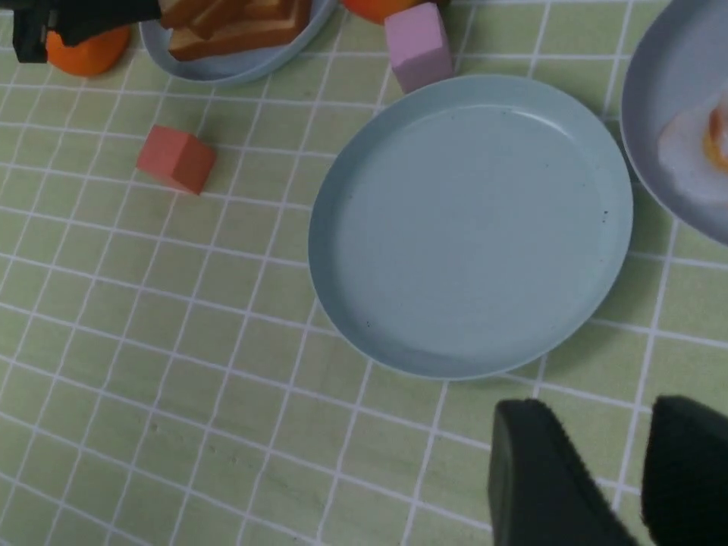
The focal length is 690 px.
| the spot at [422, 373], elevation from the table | 1.7 centimetres |
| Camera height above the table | 37.7 centimetres |
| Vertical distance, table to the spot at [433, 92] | 1.6 centimetres |
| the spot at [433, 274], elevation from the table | 0.0 centimetres |
